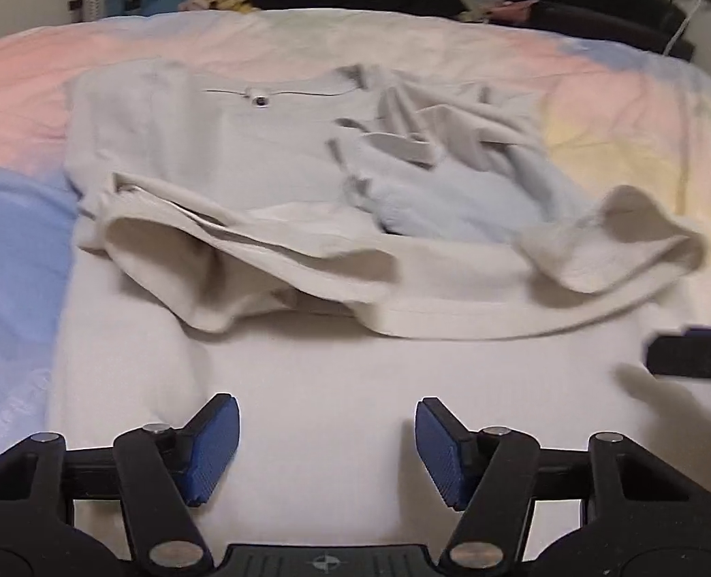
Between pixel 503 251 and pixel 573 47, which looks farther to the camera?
pixel 573 47

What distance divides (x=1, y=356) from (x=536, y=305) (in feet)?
0.788

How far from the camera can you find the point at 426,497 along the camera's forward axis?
0.152 metres

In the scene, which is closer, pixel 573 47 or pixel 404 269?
pixel 404 269

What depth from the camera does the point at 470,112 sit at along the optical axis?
342 mm

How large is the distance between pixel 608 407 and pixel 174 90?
28.1 centimetres

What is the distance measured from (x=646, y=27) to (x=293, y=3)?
1001 mm

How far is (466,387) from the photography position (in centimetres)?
18.6

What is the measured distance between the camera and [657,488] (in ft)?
0.256

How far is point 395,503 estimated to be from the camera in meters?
0.150

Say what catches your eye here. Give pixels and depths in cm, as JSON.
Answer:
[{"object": "pale grey-white T-shirt", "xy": [265, 150], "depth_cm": 32.2}]

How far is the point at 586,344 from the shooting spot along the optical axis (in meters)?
0.221

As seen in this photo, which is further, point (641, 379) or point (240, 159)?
point (240, 159)

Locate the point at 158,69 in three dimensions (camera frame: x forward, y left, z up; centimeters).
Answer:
(27.3, 11.8, 13.3)

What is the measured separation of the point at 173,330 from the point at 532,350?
0.483ft

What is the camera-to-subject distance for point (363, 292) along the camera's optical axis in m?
0.190

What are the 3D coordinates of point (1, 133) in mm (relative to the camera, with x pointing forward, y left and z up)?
(310, 270, 120)

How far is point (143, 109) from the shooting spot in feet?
0.873
